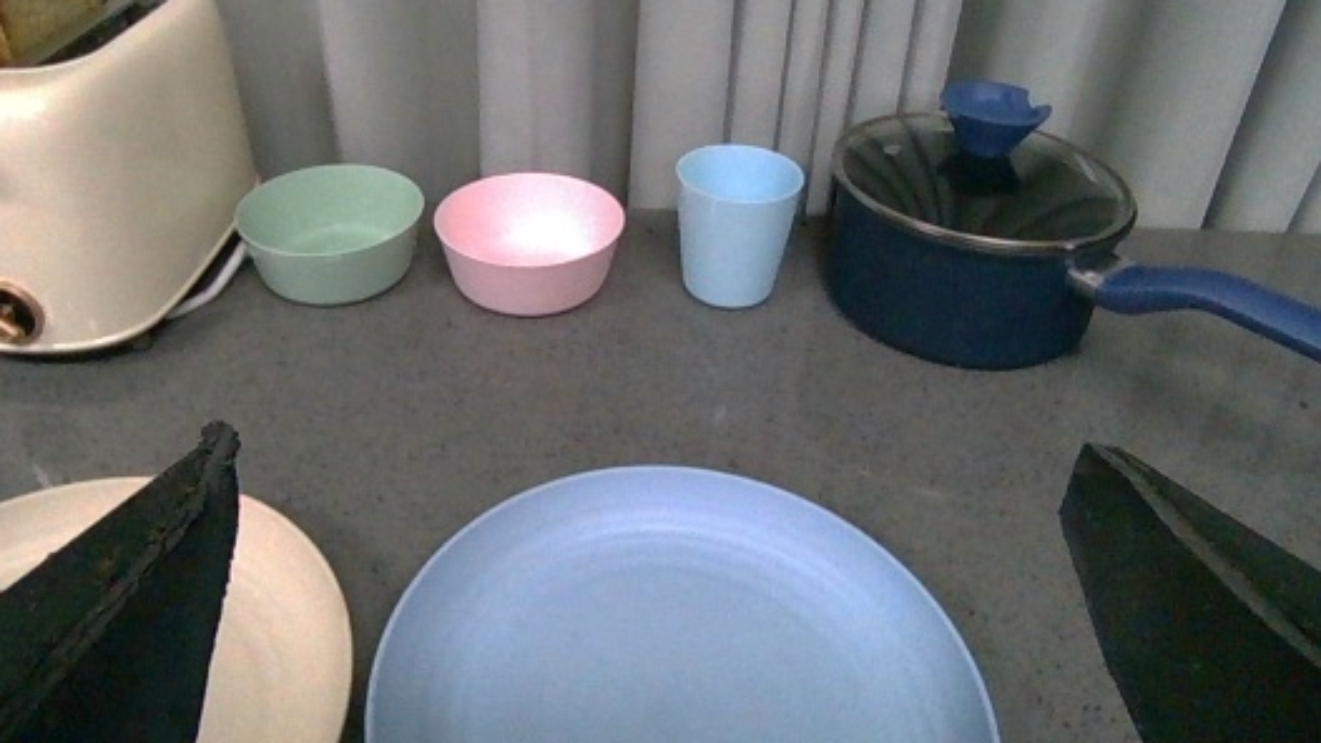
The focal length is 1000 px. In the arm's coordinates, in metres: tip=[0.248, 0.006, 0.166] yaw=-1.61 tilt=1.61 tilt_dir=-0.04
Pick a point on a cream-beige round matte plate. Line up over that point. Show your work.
Cream-beige round matte plate: at (290, 653)
Where the gripper would land: below the image
Error right in the image ~ -0.121 m
Error up in the image ~ 0.190 m
Image right, in the arm's axes = (cos(yaw), sin(yaw)) = (cos(-1.61), sin(-1.61)) = (-0.039, -0.999)
Image up, in the arm's axes = (-sin(yaw), cos(yaw)) = (0.999, -0.039)
Move = error right * image right + error up * image up = -0.121 * (-0.039, -0.999) + 0.190 * (0.999, -0.039) = (0.195, 0.113) m
New position = tip + move = (0.248, 0.006) + (0.195, 0.113) = (0.443, 0.119) m
Distance to move = sqrt(0.195**2 + 0.113**2) = 0.225 m
Lined up before the move (within 0.02 m)? 0.225 >= 0.02, so no
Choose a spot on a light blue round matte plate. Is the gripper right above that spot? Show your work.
Light blue round matte plate: at (684, 661)
Where the gripper would land: below the image
Error right in the image ~ 0.033 m
Error up in the image ~ 0.196 m
Image right, in the arm's axes = (cos(yaw), sin(yaw)) = (cos(-1.61), sin(-1.61)) = (-0.039, -0.999)
Image up, in the arm's axes = (-sin(yaw), cos(yaw)) = (0.999, -0.039)
Move = error right * image right + error up * image up = 0.033 * (-0.039, -0.999) + 0.196 * (0.999, -0.039) = (0.195, -0.041) m
New position = tip + move = (0.248, 0.006) + (0.195, -0.041) = (0.443, -0.035) m
Distance to move = sqrt(0.195**2 + (-0.041)**2) = 0.199 m
Lined up (within 0.02 m)? 0.199 >= 0.02, so no
